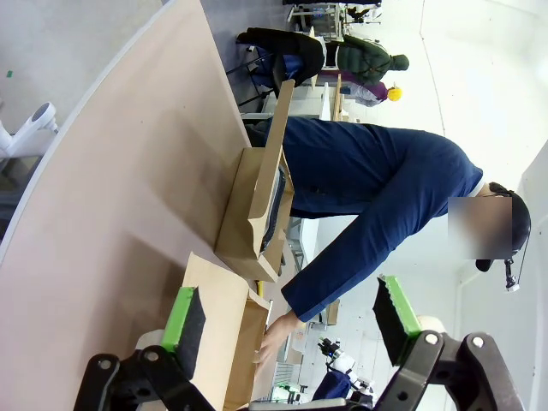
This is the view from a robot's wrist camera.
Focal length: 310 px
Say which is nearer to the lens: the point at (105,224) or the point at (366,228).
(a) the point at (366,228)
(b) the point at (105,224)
(b)
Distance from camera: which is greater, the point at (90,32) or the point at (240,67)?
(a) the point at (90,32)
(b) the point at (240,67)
(b)
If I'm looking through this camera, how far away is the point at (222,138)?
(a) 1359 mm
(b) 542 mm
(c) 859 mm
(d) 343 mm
(b)
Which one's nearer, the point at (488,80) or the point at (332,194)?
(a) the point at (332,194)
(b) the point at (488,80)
(a)
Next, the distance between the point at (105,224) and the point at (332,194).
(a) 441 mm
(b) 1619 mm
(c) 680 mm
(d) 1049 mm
(c)
